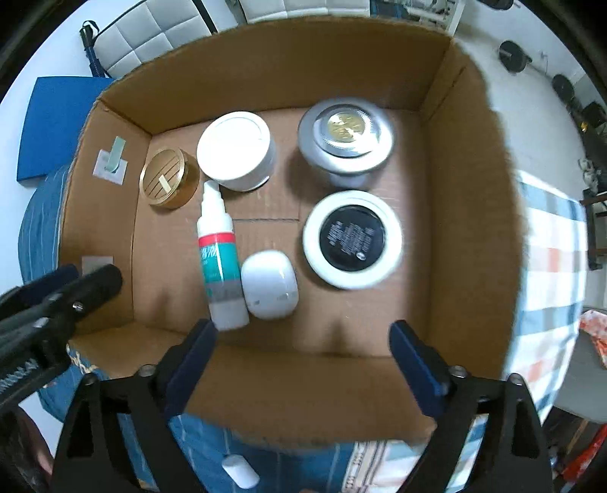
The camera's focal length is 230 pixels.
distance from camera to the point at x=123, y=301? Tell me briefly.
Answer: The point at x=123, y=301 lies at roughly 8.1 inches from the camera.
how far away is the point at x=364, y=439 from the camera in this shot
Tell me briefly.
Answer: The camera sees the point at x=364, y=439 at a depth of 3.2 inches.
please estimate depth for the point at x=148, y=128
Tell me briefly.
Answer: From the viewpoint of this photo, the point at x=148, y=128 is 8.1 inches away.
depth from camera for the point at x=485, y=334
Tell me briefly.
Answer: The point at x=485, y=334 sits 3.8 inches from the camera.
